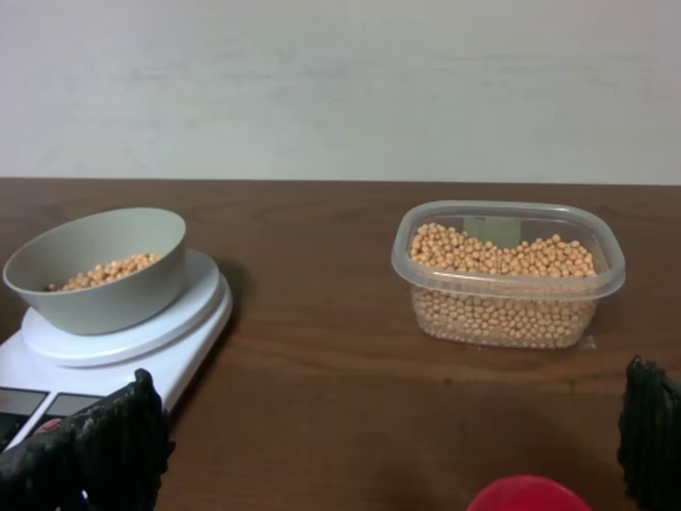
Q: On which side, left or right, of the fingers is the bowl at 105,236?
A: left
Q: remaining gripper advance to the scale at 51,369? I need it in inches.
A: 7 in
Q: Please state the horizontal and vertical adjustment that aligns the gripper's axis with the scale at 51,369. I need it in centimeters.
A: left 23 cm, down 13 cm
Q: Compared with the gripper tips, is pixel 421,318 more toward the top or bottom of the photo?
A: top
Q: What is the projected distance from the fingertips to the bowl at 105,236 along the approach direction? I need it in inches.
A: 11 in
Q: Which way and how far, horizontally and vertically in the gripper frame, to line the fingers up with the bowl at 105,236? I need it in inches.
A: left 9 in, down 3 in
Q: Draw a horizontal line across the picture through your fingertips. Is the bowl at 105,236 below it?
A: no
